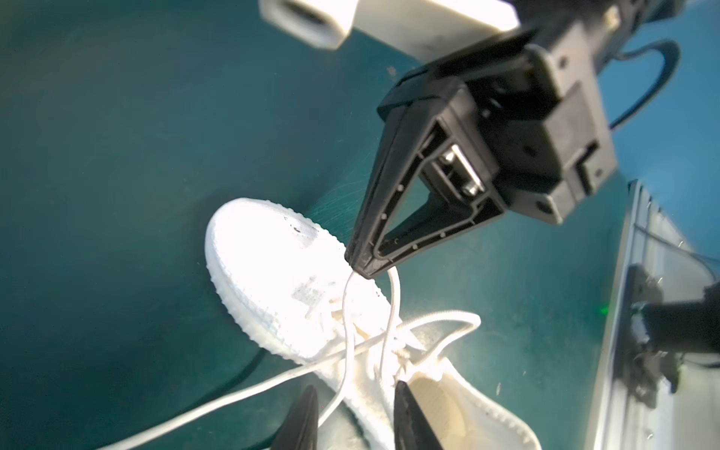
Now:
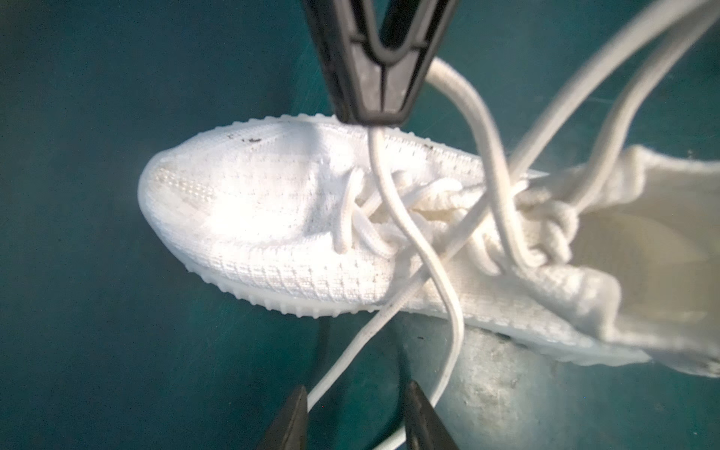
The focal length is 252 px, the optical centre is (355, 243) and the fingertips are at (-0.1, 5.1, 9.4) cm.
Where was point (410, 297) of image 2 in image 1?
[326, 366]
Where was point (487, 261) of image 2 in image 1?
[371, 370]
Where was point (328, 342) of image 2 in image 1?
[255, 368]
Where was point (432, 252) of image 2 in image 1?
[352, 349]
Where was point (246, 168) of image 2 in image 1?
[283, 241]
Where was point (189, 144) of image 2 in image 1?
[261, 204]
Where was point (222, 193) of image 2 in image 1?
[262, 245]
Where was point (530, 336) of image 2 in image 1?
[372, 432]
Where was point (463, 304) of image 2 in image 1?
[350, 388]
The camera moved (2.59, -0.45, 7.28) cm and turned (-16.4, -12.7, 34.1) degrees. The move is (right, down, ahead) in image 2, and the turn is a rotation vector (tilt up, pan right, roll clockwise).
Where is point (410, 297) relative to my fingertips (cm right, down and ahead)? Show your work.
Same point in image 1: (326, 366)
Lens distortion: small, but non-square pixels can throw off triangulation
Estimated depth ≈ 10.4 cm
Right of the camera = (x - centre x) × depth / focal length = (410 - 355) × 10.4 / 252 = 2.3 cm
Down from the camera = (y - centre y) × depth / focal length = (297 - 243) × 10.4 / 252 = 2.2 cm
From the fingertips = (right, down, depth) - fingertips = (2.3, 2.2, 10.4) - (-0.1, 5.1, 9.4) = (2.4, -2.9, 1.0) cm
If I closed now, would that point be between the fingertips? no
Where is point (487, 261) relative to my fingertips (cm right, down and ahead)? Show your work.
Same point in image 1: (371, 370)
Lens distortion: small, but non-square pixels can throw off triangulation
Estimated depth ≈ 8.9 cm
Right of the camera = (x - centre x) × depth / focal length = (487 - 355) × 8.9 / 252 = 4.7 cm
Down from the camera = (y - centre y) × depth / focal length = (261 - 243) × 8.9 / 252 = 0.6 cm
From the fingertips = (right, down, depth) - fingertips = (4.7, 0.6, 8.9) - (-0.1, 5.1, 9.4) = (4.8, -4.5, -0.5) cm
If I closed now, would that point be between the fingertips? no
